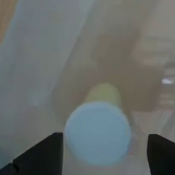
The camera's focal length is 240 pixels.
From this photo, how wide is the white cap at (95,129)? Round it.
3 centimetres
